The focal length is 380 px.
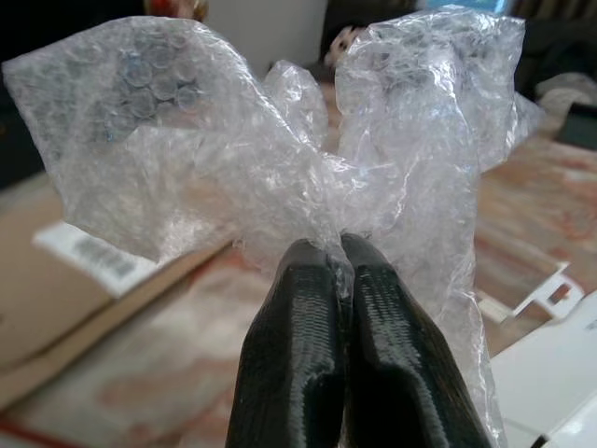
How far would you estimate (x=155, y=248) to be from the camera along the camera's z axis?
0.473 ft

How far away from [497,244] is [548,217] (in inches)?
4.39

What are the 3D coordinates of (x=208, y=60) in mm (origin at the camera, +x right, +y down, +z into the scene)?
(-29, -51, 117)

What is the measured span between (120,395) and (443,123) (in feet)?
0.61

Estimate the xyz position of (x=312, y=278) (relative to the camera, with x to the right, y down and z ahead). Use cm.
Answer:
(0.2, 1.0, 6.7)

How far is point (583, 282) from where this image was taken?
30.3cm

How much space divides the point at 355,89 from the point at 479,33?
1.66 inches

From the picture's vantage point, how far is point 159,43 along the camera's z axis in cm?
12.1

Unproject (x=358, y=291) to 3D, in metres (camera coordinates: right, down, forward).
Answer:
(0.010, 0.012, 0.069)

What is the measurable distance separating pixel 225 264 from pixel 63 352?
4.40 inches

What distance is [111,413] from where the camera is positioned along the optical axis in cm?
17.5

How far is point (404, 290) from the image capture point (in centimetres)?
6.8

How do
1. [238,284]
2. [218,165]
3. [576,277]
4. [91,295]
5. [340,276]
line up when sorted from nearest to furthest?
[340,276] → [218,165] → [91,295] → [238,284] → [576,277]

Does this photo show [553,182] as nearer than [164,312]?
No

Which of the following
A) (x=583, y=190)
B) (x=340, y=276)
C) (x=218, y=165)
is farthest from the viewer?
(x=583, y=190)

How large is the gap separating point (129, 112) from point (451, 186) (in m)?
0.11

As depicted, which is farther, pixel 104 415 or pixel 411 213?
pixel 104 415

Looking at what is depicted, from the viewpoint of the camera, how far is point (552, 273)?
1.009ft

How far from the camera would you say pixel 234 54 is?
0.11 meters

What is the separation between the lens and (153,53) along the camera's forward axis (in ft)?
0.40

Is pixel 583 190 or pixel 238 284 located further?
pixel 583 190

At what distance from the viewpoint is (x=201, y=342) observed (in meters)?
0.22

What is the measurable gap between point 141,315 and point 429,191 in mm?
185
